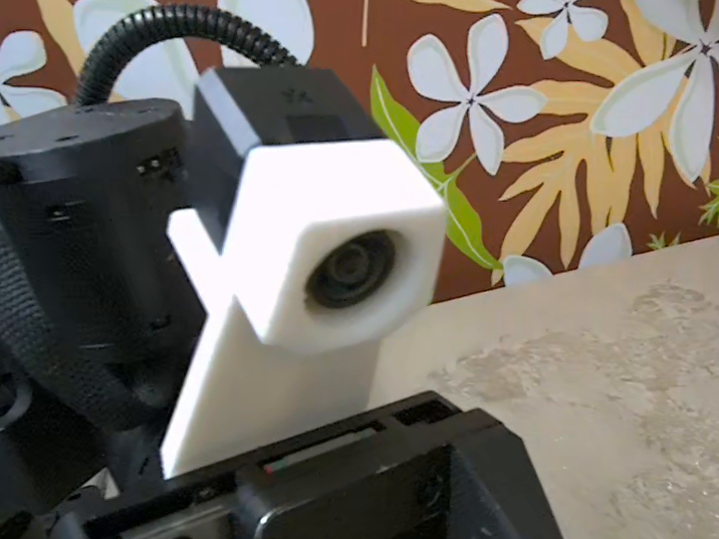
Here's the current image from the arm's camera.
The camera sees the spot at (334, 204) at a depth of 11 centimeters.
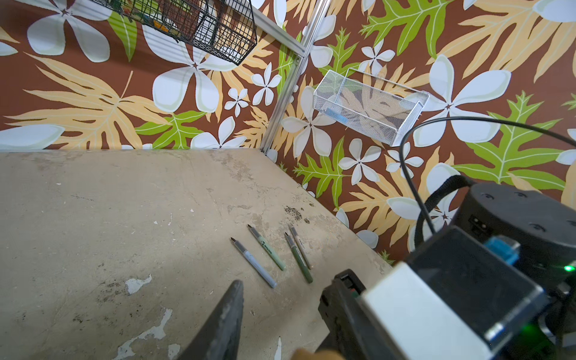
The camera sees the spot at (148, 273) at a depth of 29 centimeters.
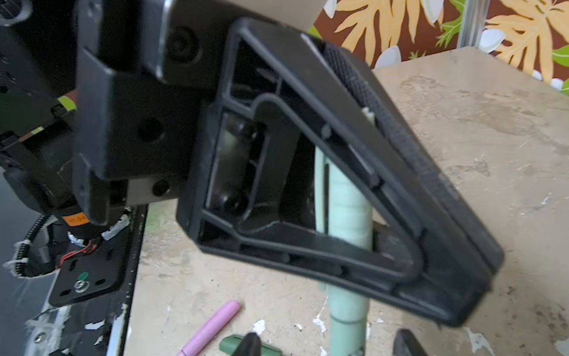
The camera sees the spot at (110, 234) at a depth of 41 centimeters.
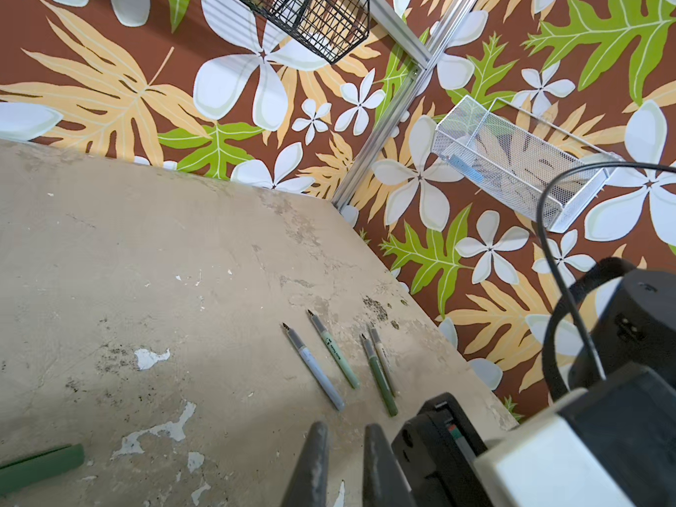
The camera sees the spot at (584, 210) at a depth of 59 centimeters.
